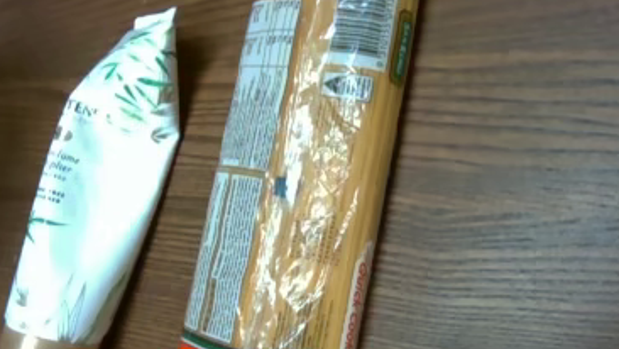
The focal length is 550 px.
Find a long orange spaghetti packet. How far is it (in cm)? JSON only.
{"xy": [284, 266], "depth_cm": 23.8}
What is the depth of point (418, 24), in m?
0.267
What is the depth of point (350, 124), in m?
0.239
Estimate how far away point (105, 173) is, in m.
0.293
